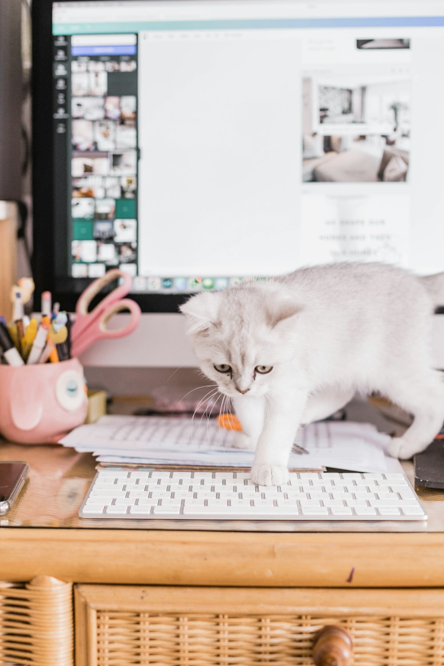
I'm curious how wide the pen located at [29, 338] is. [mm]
In reality, the pen located at [29, 338] is 11 mm wide.
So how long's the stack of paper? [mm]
Judging from the image, the stack of paper is about 296 mm long.
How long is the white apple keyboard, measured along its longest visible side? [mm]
The object referred to as the white apple keyboard is roughly 258 mm long.
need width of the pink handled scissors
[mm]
In reality, the pink handled scissors is 62 mm wide.
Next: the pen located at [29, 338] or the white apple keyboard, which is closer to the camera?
Measured from the camera, the closer of the pen located at [29, 338] and the white apple keyboard is the white apple keyboard.
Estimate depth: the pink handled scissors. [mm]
Seen from the camera, the pink handled scissors lies at a depth of 897 mm.
